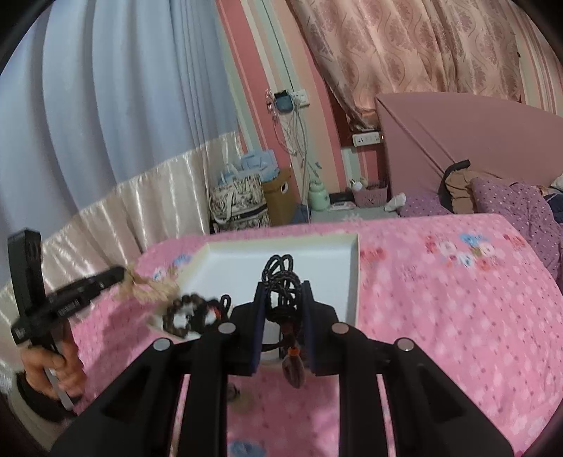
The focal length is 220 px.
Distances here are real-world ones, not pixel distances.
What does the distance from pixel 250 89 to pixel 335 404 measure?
4.271ft

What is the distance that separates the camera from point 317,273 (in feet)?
1.134

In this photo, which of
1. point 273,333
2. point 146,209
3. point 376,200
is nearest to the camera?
point 273,333

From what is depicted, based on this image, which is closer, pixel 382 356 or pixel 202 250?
pixel 382 356

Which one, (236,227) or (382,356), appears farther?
(236,227)

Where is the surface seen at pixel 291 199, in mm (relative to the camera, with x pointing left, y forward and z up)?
(-54, 1218, 182)

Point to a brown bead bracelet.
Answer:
(187, 313)

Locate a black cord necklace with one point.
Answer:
[282,278]

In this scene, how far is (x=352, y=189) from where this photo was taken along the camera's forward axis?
1104mm

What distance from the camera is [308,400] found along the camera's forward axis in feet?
0.584

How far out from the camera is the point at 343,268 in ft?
1.104

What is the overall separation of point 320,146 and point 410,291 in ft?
3.306

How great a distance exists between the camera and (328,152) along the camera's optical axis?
1103mm

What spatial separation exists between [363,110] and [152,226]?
110.8 centimetres

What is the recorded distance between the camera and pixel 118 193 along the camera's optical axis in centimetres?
53.5

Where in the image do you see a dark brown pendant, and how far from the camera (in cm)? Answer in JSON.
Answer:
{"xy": [294, 369], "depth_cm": 10.4}

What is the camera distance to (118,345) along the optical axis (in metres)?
0.285

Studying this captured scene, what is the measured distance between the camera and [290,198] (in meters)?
1.194

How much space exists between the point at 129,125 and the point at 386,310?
806mm

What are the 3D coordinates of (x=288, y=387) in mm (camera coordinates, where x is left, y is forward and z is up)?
(-8, 197, -175)
